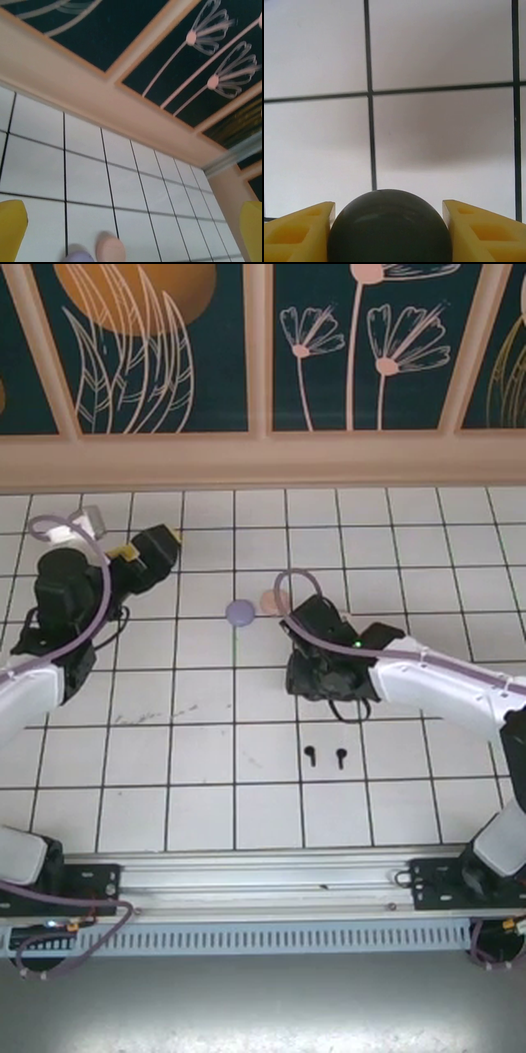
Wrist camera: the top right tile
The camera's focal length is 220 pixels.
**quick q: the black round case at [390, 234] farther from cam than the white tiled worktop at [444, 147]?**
No

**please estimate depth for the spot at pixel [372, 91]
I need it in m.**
0.159 m

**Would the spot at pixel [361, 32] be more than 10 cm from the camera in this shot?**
Yes

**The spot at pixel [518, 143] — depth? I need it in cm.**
14.7 cm

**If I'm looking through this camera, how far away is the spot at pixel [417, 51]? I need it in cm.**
15.4 cm

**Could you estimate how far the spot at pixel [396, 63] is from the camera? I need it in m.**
0.156 m

